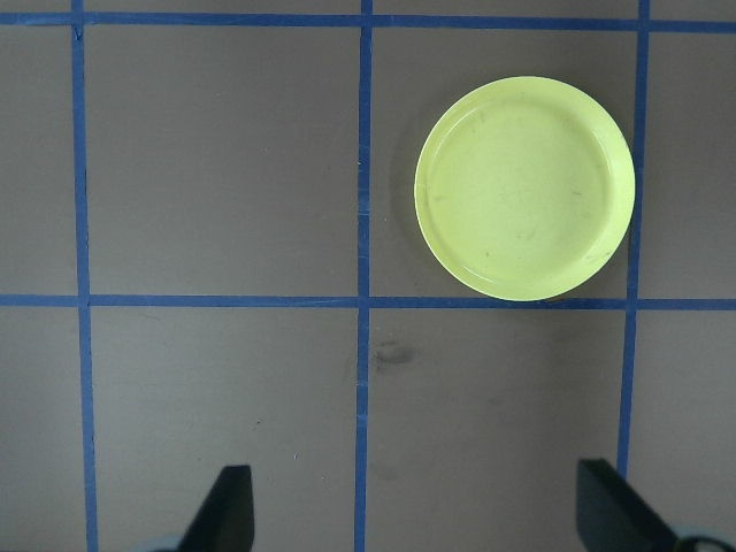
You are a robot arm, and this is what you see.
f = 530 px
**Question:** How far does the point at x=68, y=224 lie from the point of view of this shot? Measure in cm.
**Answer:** It's 45.9 cm away.

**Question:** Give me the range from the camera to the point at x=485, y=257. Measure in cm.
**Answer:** Approximately 46.3 cm.

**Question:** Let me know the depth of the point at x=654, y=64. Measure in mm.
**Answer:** Maybe 454 mm.

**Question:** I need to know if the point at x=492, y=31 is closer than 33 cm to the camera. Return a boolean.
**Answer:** false

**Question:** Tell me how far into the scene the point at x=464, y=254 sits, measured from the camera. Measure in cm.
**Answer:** About 46.3 cm from the camera.

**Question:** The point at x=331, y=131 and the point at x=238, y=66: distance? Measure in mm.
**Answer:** Around 95 mm.

